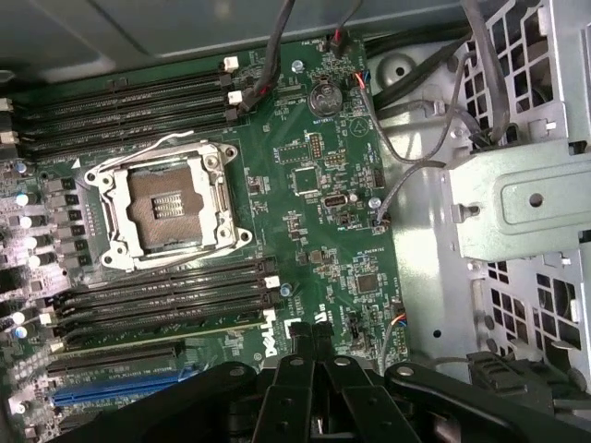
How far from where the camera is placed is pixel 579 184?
0.157 metres

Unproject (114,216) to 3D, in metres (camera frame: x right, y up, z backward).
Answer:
(-0.117, 0.006, -0.237)

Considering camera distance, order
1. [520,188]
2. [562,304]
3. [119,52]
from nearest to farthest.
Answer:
[520,188] < [562,304] < [119,52]

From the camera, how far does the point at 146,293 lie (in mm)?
242

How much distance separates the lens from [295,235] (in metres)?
0.240

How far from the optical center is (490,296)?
0.250 meters

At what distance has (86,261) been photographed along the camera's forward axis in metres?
0.244

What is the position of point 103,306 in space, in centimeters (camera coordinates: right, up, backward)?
(-12.9, -5.5, -24.4)

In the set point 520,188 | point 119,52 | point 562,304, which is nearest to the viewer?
point 520,188

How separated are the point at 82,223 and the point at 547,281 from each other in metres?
0.281

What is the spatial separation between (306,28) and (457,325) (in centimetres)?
22.5

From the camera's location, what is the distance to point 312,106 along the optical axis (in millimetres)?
231

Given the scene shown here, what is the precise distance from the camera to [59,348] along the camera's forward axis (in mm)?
226

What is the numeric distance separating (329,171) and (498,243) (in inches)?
4.41

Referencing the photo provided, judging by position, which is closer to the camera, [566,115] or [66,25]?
[566,115]

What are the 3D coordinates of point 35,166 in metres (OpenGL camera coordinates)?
(-0.172, 0.040, -0.239)

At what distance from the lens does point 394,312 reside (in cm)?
24.3

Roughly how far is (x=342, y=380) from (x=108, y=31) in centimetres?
20.6

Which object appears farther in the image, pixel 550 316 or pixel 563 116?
pixel 550 316

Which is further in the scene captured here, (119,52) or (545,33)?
(119,52)

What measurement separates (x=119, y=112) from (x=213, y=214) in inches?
3.54

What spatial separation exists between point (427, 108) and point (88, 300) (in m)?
0.265

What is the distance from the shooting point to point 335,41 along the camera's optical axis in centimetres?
20.9
